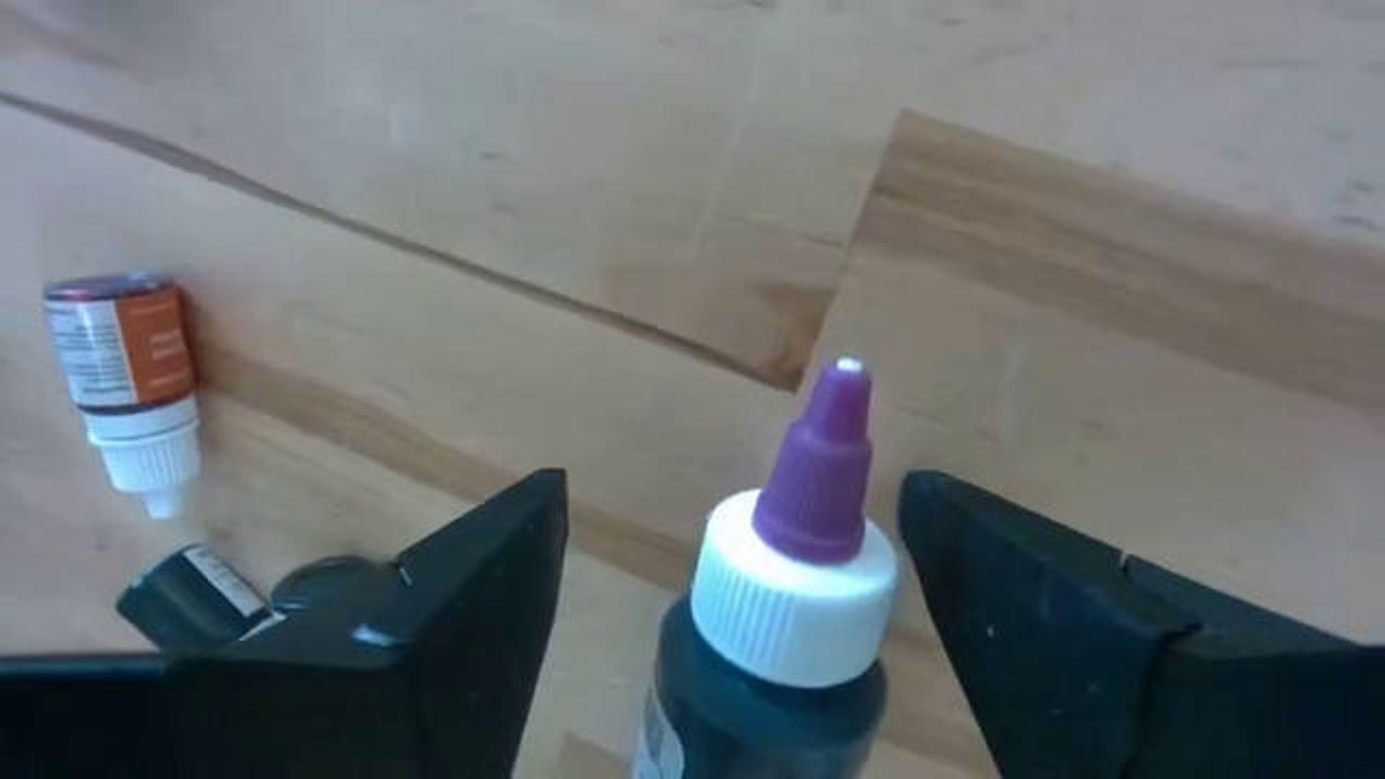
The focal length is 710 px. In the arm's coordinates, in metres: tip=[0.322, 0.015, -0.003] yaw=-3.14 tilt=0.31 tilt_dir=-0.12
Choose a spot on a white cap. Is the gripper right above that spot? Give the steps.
White cap: at (790, 617)
Going straight down, the gripper lands at: (759, 508)
Offset right in the image ≈ 0.009 m
Offset up in the image ≈ 0.001 m
Image right, in the arm's axes = (cos(yaw), sin(yaw)) = (cos(-3.14), sin(-3.14)) = (-1.000, -0.002)
Image up, in the arm's axes = (-sin(yaw), cos(yaw)) = (0.002, -1.000)
Move = offset right × image right + offset up × image up = 0.009 × (-1.000, -0.002) + 0.001 × (0.002, -1.000) = (-0.009, -0.001) m
Goal = tip + move = (0.322, 0.015) + (-0.009, -0.001) = (0.313, 0.014) m
Distance to move = √((-0.009)² + (-0.001)²) = 0.009 m
Lined up (within 0.02 m)? 0.009 < 0.02, so yes
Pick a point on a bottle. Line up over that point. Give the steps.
Bottle: at (767, 691)
Going straight down, the gripper lands at: (759, 508)
Offset right in the image ≈ 0.007 m
Offset up in the image ≈ -0.010 m
Image right, in the arm's axes = (cos(yaw), sin(yaw)) = (cos(-3.14), sin(-3.14)) = (-1.000, -0.002)
Image up, in the arm's axes = (-sin(yaw), cos(yaw)) = (0.002, -1.000)
Move = offset right × image right + offset up × image up = 0.007 × (-1.000, -0.002) + (-0.010) × (0.002, -1.000) = (-0.007, 0.010) m
Goal = tip + move = (0.322, 0.015) + (-0.007, 0.010) = (0.315, 0.025) m
Distance to move = √((-0.007)² + 0.010²) = 0.012 m
Lined up before the move (within 0.02 m)? 0.012 < 0.02, so yes
